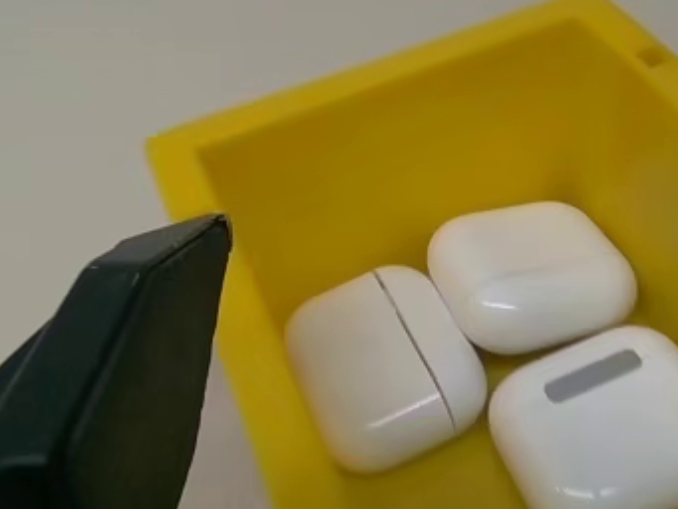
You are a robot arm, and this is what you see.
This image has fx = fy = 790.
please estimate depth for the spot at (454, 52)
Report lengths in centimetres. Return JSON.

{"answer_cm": 19.1}

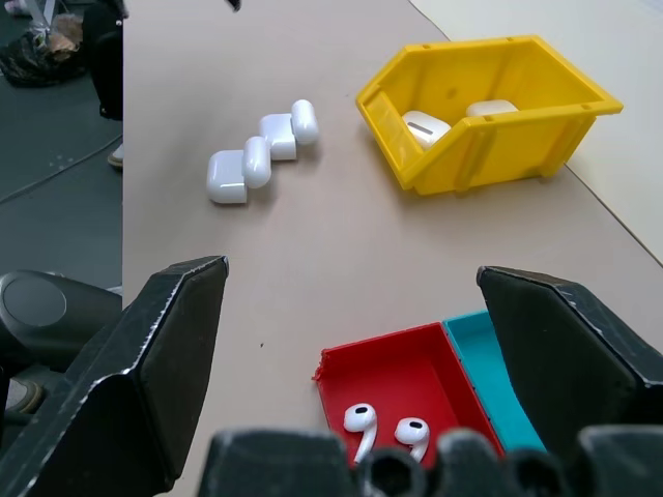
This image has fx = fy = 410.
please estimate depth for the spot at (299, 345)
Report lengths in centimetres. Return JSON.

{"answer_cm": 23.9}

